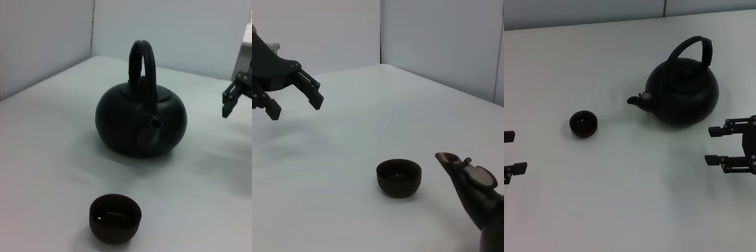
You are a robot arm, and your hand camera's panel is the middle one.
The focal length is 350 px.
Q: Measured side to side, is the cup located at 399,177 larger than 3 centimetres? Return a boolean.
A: True
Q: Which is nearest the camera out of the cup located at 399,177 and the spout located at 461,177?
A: Going with the spout.
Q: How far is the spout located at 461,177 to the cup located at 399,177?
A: About 12.1 centimetres, straight-line.
